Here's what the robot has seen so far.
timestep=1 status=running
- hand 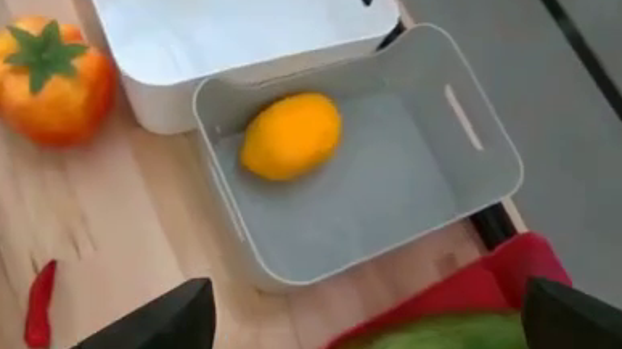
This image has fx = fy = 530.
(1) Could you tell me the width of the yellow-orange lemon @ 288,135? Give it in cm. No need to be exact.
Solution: 7
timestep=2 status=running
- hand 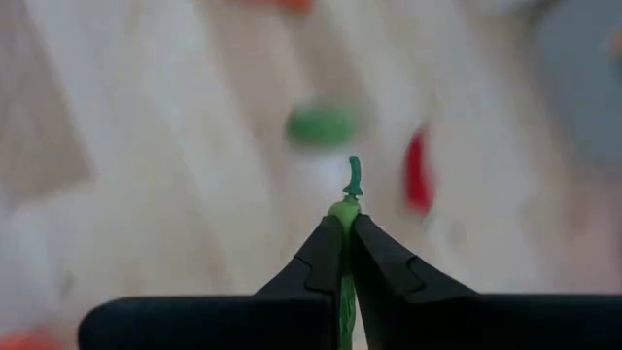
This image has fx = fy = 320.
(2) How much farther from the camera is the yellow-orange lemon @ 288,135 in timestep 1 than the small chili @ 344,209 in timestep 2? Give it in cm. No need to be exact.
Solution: 24
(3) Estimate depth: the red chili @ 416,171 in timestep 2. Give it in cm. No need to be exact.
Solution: 20
